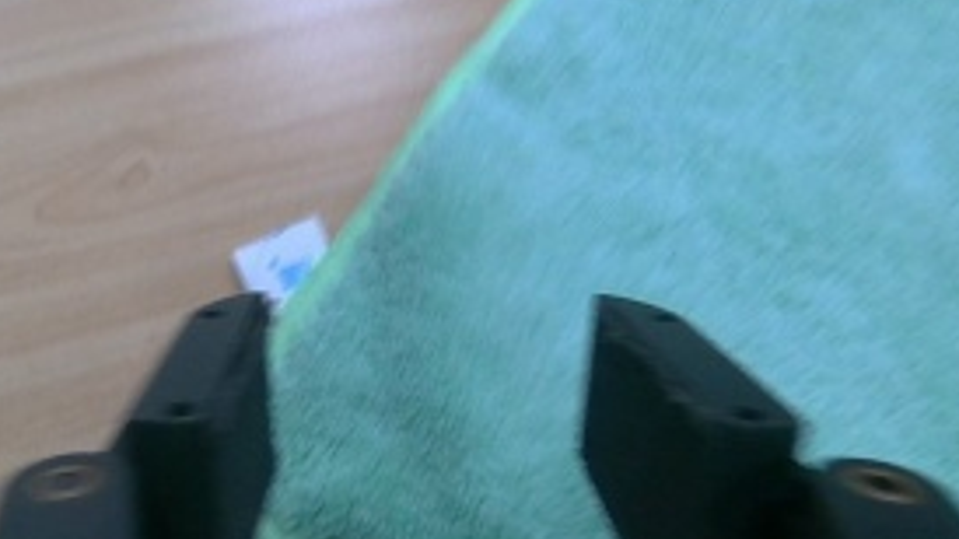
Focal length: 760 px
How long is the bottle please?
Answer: Not found.
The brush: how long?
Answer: No brush visible.
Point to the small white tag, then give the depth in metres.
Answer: (281,260), 0.167 meters
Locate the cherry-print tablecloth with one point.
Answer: No cherry-print tablecloth in view.
